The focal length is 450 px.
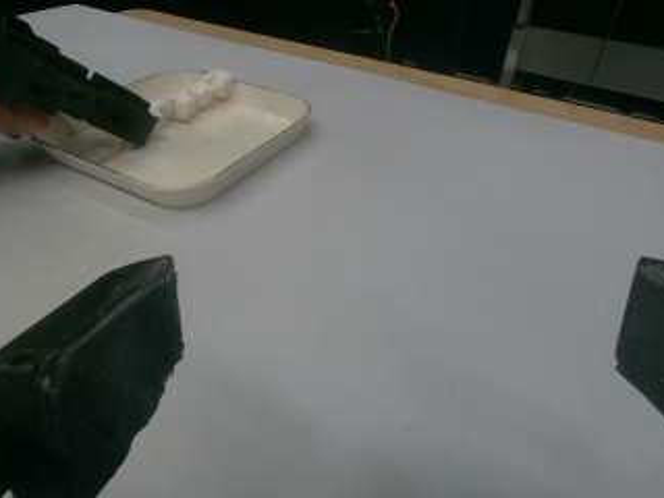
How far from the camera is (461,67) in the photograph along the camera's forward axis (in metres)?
1.710

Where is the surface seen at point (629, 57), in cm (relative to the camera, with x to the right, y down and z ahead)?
(96.1, -62.0, 140.3)

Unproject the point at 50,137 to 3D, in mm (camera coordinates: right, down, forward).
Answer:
(-187, -74, 307)

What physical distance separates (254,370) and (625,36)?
1769 mm

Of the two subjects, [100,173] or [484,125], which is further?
[484,125]

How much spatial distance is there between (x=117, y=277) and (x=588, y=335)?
0.654ft

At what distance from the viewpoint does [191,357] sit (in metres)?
0.191

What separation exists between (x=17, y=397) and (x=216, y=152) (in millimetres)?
278

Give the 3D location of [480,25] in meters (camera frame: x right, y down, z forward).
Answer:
(0.535, -0.804, 1.593)

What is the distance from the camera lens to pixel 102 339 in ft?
0.212

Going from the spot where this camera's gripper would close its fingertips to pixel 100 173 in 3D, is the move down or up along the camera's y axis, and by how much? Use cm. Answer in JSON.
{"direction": "up", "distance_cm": 5.2}

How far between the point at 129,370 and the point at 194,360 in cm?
12.5

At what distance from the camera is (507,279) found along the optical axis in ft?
0.748

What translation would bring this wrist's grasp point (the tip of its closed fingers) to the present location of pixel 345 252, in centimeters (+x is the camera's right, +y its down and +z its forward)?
(-0.6, -0.5, 13.1)

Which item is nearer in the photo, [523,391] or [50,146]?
[523,391]

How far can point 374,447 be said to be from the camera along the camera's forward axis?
162 mm

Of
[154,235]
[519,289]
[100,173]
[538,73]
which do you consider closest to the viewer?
[519,289]

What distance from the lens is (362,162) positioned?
31.5 centimetres

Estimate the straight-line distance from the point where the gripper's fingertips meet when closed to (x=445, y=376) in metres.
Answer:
0.092

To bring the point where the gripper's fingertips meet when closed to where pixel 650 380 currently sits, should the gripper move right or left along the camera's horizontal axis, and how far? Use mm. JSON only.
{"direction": "right", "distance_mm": 43}

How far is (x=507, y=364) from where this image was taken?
18.9 cm

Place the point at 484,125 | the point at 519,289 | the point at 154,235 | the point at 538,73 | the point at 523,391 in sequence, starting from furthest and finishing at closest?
the point at 538,73 > the point at 484,125 > the point at 154,235 > the point at 519,289 > the point at 523,391

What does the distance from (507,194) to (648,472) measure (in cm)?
17.6

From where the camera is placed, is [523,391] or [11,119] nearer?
[523,391]

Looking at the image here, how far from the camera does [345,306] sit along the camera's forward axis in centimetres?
21.4

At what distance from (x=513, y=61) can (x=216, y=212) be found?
1.617 metres

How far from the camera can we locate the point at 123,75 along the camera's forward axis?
429mm
